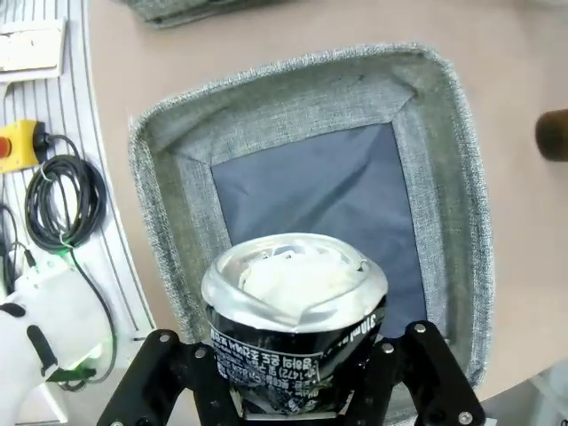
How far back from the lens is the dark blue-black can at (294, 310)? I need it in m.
Maybe 0.093 m.
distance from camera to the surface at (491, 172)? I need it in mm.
Around 264 mm.
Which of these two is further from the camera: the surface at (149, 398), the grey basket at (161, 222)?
It's the grey basket at (161, 222).
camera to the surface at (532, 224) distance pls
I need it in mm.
The camera is 269 mm from the surface at (532, 224).
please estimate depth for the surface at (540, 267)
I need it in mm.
276 mm, roughly.
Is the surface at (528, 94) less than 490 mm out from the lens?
Yep
